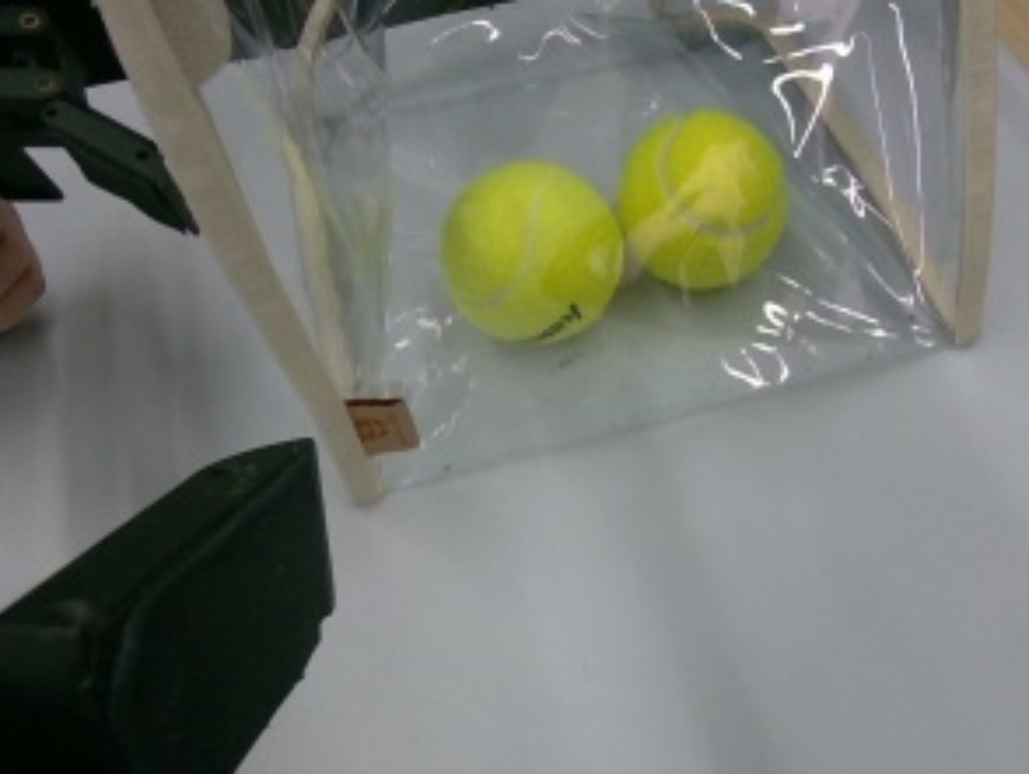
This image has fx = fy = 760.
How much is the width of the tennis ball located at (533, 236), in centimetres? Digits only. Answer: 6.5
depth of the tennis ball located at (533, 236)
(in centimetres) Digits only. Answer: 26.5
